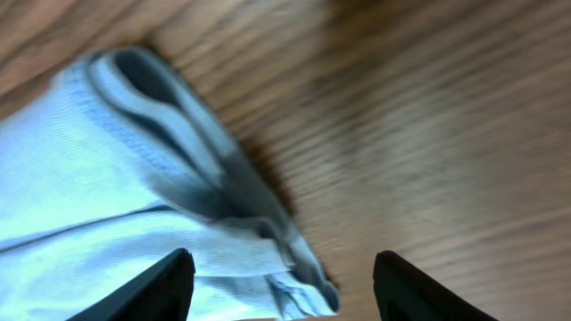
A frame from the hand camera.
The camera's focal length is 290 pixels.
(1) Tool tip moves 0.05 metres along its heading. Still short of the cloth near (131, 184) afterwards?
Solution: No
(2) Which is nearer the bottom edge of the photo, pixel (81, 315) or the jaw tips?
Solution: Pixel (81, 315) is nearer the bottom of the photo than the jaw tips.
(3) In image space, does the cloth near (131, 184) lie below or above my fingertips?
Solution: In the 2D image, the cloth near (131, 184) is above the fingertips.
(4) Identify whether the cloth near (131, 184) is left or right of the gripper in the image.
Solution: With respect to the fingers, the cloth near (131, 184) is located on the left.
